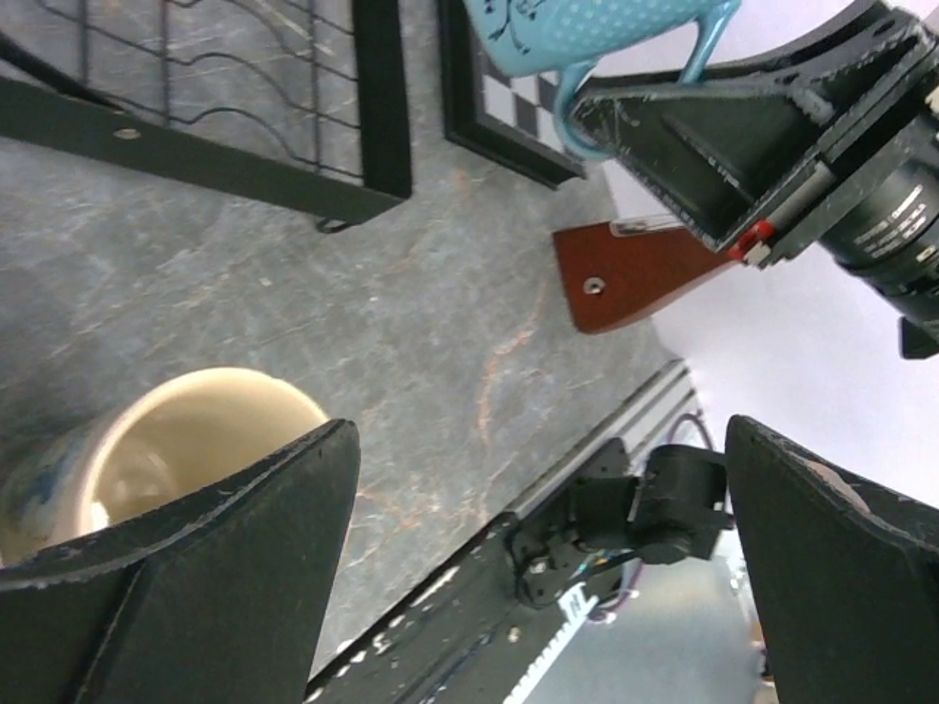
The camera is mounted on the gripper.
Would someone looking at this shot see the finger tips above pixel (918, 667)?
yes
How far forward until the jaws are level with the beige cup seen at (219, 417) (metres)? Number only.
0.060
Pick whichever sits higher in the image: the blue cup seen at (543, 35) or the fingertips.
the blue cup seen at (543, 35)
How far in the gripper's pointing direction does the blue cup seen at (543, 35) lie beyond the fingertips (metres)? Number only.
0.151
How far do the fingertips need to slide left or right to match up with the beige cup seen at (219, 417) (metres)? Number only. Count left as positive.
0.128
